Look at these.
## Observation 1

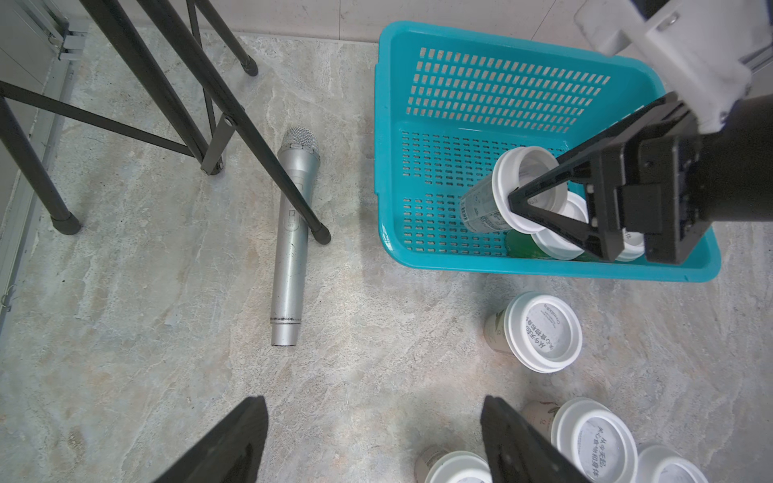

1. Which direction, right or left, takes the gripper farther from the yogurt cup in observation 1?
left
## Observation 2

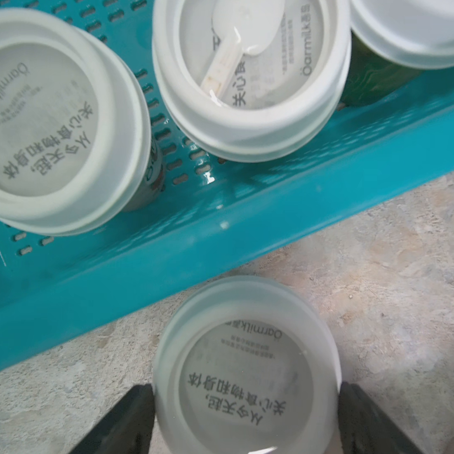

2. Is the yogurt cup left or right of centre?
left
